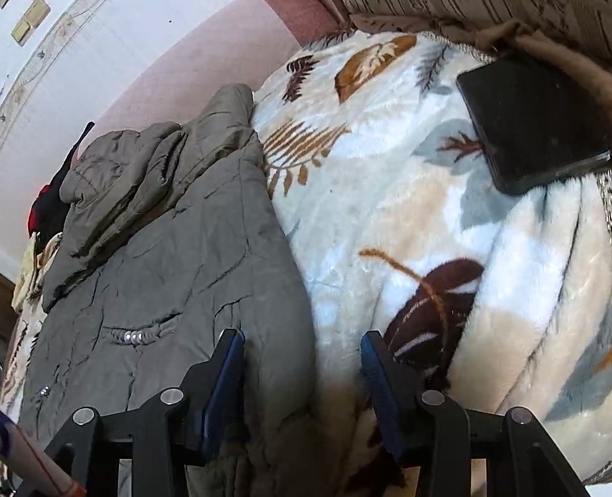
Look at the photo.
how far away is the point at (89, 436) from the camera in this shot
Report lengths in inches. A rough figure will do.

2 in.

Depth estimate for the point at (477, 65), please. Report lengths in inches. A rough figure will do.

9 in.

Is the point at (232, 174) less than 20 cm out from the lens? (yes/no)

No.

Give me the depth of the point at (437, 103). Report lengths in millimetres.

213 mm.

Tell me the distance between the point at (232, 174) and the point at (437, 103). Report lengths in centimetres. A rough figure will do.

18 cm.

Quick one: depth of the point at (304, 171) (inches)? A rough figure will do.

10 in.

